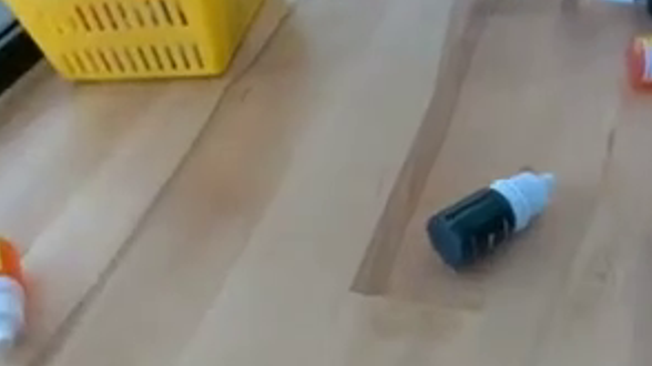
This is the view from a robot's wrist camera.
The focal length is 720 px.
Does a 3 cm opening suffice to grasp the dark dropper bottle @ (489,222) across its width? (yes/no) yes
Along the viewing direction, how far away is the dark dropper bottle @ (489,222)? 22.6 cm from the camera.
